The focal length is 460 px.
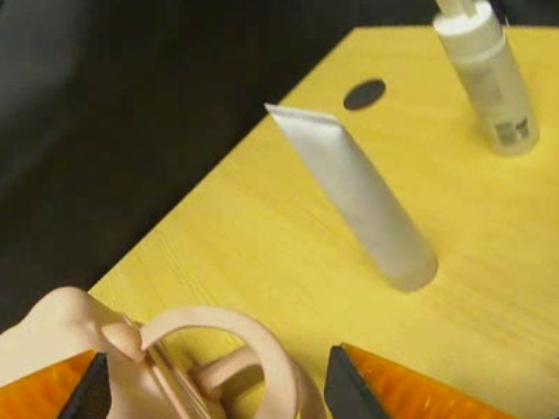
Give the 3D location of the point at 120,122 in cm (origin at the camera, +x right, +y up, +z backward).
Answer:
(-18.4, 11.4, -49.0)

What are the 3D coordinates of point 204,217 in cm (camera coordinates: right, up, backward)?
(-8.2, -1.0, -49.2)

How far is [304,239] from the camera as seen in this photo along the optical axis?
0.378 m

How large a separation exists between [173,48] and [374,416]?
499mm

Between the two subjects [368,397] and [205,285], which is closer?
[368,397]

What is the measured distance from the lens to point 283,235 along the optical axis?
39.6cm

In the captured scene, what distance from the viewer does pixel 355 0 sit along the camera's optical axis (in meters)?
0.592

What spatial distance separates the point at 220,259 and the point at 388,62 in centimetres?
31.9

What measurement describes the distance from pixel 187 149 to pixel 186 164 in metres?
0.023

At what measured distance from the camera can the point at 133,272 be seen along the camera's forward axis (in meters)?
0.489

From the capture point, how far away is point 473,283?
26.1 cm

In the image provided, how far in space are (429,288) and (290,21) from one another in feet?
1.490

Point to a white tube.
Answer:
[357,198]

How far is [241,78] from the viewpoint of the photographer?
553mm

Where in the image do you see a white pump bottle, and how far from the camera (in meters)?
[479,55], 0.245 meters

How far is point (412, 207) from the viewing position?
1.094 feet

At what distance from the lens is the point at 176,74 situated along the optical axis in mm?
504

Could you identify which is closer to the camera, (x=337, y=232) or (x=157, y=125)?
(x=337, y=232)

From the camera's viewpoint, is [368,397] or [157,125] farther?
[157,125]
